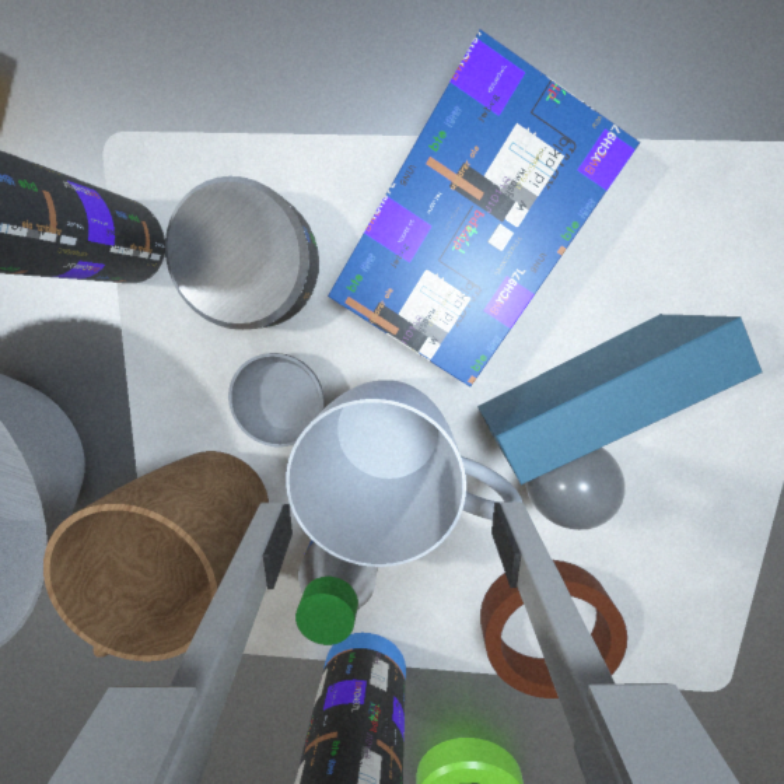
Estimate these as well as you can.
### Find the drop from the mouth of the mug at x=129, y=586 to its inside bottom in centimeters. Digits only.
8

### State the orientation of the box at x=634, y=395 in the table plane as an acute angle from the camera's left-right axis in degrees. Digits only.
29

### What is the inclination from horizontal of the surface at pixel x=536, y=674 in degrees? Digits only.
90

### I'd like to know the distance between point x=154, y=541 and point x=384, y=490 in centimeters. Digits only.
17

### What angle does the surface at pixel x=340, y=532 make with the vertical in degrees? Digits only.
1

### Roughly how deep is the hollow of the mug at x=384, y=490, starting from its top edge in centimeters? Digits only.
9

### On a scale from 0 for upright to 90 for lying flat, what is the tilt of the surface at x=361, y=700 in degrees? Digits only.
0

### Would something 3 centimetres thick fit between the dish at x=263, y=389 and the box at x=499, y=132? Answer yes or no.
yes

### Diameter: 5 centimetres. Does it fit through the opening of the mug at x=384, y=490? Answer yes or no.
yes

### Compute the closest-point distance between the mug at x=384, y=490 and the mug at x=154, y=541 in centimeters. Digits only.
5

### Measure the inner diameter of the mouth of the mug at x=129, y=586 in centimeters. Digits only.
9

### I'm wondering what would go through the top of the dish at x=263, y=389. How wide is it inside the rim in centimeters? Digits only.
6

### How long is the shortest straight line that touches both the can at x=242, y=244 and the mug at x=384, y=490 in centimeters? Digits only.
6

